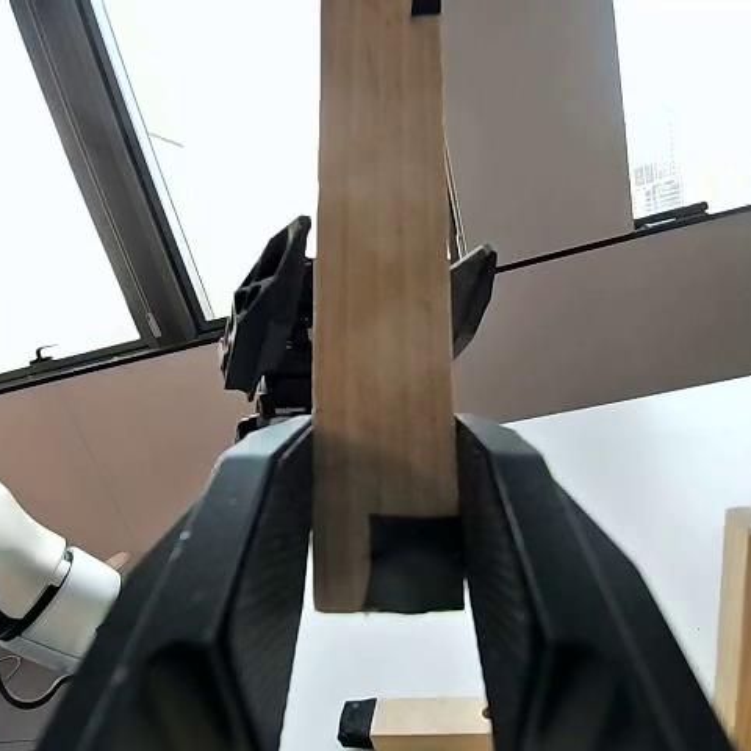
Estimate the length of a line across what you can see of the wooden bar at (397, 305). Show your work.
Real size ~ 2.9 cm
Opposite edges: (316, 307), (451, 305)
Size in the image = sqrt((451 - 316)**2 + (307 - 305)**2) = 135 px
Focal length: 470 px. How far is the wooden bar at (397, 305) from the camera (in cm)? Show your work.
Distance from the camera = focal length * real size / size in the image = 470 * 2.9 / 135 = 10.1 cm
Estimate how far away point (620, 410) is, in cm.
80.2
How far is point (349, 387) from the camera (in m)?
0.099
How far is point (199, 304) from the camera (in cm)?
169.6
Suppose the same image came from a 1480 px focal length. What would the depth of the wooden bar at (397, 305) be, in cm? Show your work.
Distance from the camera = focal length * real size / size in the image = 1480 * 2.9 / 135 = 31.8 cm
